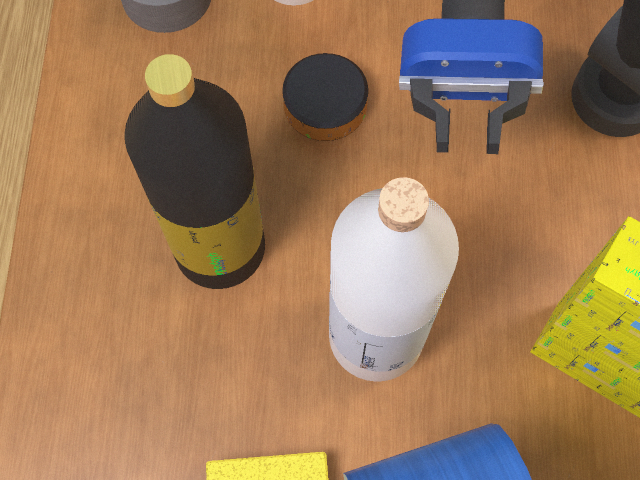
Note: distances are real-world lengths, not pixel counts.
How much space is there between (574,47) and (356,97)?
246 millimetres

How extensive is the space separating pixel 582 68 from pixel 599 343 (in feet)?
1.025

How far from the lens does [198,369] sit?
0.835 m

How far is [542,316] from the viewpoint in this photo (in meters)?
0.852

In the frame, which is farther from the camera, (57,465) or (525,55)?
(57,465)

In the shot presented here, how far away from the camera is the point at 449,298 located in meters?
0.859

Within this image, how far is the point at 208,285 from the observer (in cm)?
85.5

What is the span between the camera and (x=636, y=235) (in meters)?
0.653

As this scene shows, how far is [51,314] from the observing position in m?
0.854

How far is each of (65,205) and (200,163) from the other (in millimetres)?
308

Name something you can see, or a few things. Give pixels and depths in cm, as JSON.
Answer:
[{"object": "bottle", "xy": [388, 278], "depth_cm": 59.7}]

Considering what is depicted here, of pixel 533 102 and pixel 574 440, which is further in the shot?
pixel 533 102

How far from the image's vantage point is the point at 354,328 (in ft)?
2.278

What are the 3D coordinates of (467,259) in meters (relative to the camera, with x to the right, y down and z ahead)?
(0.141, 0.019, 0.873)

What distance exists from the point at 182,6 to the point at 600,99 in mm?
428

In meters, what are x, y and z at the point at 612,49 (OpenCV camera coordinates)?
(0.266, -0.173, 0.831)

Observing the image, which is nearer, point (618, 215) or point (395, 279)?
point (395, 279)

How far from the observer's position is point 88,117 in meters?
0.929
